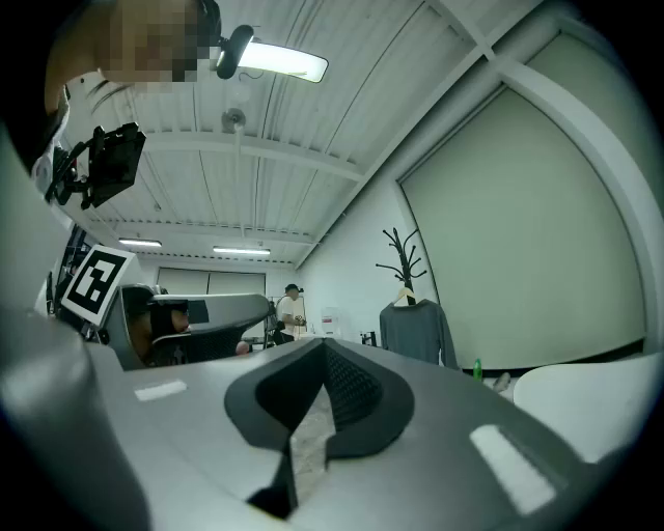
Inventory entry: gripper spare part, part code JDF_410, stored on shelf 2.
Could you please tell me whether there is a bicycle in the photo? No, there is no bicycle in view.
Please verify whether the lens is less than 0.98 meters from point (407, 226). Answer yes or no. No
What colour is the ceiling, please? The ceiling is white.
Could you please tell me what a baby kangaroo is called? A joey
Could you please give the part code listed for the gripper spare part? JDF_410
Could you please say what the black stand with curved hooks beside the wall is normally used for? Hanging coats and clothes
